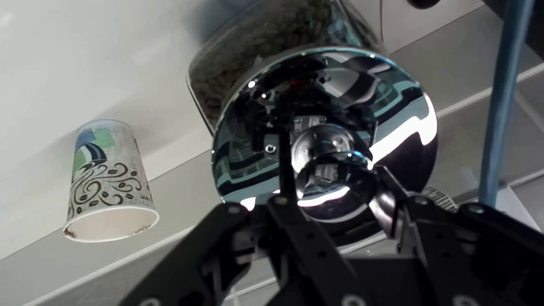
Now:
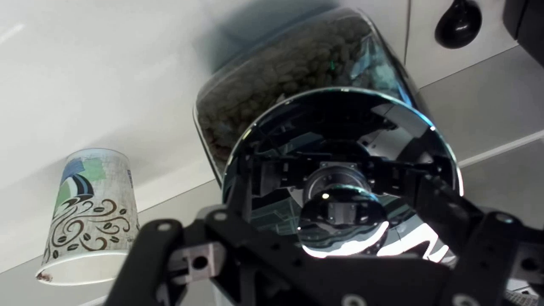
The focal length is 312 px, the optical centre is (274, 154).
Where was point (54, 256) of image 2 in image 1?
[78, 212]
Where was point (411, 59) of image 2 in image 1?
[387, 22]
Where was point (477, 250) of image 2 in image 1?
on the gripper
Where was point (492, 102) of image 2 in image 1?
[462, 58]
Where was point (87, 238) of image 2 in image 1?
[105, 195]
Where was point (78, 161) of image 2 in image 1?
[89, 132]
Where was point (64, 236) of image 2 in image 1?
[85, 195]
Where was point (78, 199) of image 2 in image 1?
[93, 164]
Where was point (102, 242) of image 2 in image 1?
[118, 198]
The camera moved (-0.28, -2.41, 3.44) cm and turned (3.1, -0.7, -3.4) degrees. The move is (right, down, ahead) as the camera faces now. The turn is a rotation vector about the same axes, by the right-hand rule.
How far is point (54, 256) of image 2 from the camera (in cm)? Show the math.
In image 1: (78, 212)
Lens distortion: small
With the camera's turn undone = (78, 212) rotated by (-3.1, 0.7, 3.4) degrees = (78, 217)
Parallax in y = 217 - 256 = -39 px
Pixels from centre = 217 - 154 = 63 px
Depth = (focal length × move down - pixels from centre × move ahead) / parallax = (312 × (-2.41) - 63 × 3.44) / (-39) = (-751.92 - 216.72) / (-39) = -968.64 / (-39) = 24.8 cm
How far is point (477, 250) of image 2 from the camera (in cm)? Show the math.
In image 1: it moves with the camera, so can't triangulate
Depth by eye ≈ 8.9 cm
